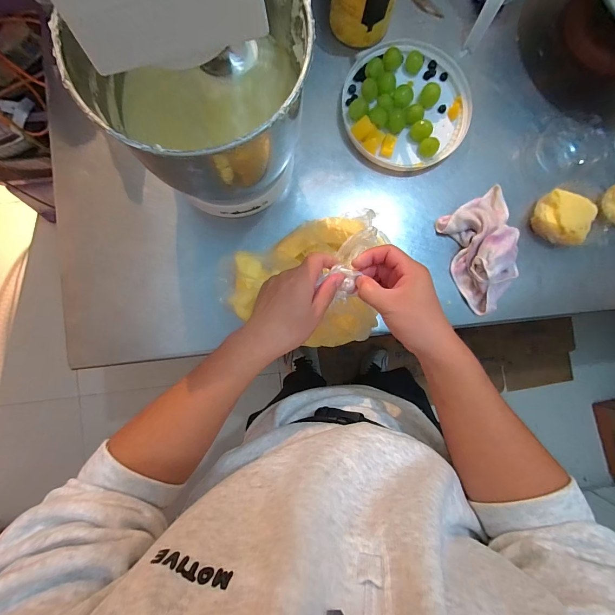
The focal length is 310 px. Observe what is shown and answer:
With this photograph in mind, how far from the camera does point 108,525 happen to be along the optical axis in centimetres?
23.3

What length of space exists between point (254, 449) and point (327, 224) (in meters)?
0.297

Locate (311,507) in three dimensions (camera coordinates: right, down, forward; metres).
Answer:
(0.002, 0.137, 0.214)

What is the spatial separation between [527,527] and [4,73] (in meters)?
1.223

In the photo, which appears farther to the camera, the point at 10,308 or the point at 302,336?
the point at 10,308

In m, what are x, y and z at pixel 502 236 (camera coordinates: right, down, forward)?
(0.290, -0.105, 0.466)

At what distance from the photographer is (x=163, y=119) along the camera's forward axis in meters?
0.383

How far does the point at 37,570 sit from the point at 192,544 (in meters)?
0.092

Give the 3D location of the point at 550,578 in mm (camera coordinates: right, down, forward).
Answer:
(174, 194, 224)

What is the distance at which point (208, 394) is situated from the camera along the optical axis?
295 mm

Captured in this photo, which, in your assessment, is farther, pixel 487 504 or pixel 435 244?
pixel 435 244

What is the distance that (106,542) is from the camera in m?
0.218

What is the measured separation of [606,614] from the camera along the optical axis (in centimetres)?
19.3

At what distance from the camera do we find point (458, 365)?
285mm

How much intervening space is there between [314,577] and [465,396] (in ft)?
0.621

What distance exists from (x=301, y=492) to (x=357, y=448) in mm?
69

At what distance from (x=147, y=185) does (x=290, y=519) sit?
503mm

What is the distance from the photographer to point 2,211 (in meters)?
1.497

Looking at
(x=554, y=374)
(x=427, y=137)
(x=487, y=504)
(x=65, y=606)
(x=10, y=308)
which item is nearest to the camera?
(x=65, y=606)

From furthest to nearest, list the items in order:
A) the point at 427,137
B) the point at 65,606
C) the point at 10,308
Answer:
the point at 10,308 > the point at 427,137 > the point at 65,606

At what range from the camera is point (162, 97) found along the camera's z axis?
1.224ft

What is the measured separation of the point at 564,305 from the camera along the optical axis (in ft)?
1.757

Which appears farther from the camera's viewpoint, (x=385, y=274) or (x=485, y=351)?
(x=485, y=351)
